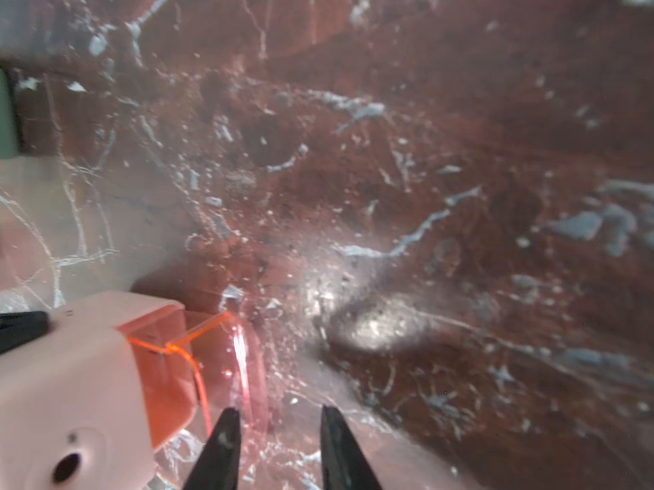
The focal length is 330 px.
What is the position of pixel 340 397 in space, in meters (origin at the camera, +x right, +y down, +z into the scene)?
(0.003, 0.046, 0.111)

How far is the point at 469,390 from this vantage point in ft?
0.300

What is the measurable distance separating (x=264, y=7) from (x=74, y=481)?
0.138 meters

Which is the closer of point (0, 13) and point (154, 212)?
point (154, 212)

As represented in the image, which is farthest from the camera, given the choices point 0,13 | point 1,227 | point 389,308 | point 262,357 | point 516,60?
point 1,227

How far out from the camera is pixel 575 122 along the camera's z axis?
0.229ft

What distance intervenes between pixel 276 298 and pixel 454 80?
7.8cm

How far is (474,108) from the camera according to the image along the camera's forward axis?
76 mm

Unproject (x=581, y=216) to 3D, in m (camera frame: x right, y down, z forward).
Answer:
(0.049, -0.005, 0.073)

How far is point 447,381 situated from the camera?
0.094 meters

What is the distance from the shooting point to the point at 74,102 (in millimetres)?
145

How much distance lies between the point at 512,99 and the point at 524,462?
7.9cm

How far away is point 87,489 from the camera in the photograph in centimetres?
9.1

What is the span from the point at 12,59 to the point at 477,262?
255mm

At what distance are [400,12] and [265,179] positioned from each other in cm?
5.4

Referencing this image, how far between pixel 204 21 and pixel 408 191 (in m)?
0.082

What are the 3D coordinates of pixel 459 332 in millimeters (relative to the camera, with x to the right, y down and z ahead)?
(32, 20, 89)

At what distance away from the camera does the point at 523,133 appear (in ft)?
0.241

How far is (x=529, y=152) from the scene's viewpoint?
74 mm

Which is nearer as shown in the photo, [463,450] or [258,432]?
[463,450]

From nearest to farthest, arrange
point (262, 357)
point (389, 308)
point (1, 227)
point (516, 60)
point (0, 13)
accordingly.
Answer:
point (516, 60) < point (389, 308) < point (262, 357) < point (0, 13) < point (1, 227)

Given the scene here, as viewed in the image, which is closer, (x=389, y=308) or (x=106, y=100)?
(x=389, y=308)

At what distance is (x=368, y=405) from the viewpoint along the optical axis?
0.107 meters
